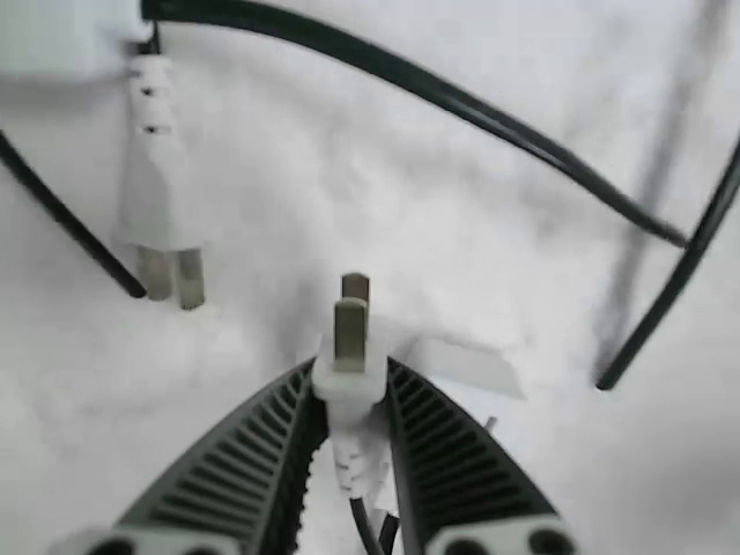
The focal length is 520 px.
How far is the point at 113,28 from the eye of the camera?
0.106 m

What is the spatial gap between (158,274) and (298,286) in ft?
0.116

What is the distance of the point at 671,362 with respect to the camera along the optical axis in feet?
0.472

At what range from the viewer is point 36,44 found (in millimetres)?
108

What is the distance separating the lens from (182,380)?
0.501ft

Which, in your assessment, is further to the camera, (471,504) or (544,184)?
(544,184)

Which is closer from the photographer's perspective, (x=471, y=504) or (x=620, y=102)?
(x=471, y=504)

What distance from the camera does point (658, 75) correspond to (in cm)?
11.2

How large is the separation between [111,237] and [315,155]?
0.055m

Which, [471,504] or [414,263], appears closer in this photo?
[471,504]

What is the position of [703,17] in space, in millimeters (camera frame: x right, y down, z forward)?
(71, -52, 107)

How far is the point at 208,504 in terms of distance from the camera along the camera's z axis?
3.20 inches

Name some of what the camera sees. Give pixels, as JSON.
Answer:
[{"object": "white two-prong plug", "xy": [349, 348]}]

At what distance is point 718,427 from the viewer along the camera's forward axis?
0.496 ft

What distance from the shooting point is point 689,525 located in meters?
0.174

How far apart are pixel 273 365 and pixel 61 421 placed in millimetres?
71

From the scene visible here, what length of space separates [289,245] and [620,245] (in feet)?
0.268

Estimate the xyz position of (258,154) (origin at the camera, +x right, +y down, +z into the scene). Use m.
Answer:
(-0.023, -0.027, 0.121)
